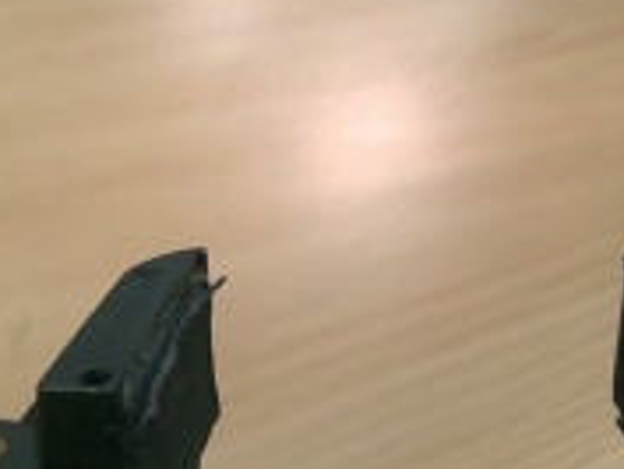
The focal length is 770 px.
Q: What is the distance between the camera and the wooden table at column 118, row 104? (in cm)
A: 34.4 cm.
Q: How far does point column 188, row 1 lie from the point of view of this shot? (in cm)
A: 42.5 cm.
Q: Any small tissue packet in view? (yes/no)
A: No.
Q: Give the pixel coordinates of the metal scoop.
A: Metal scoop not visible.
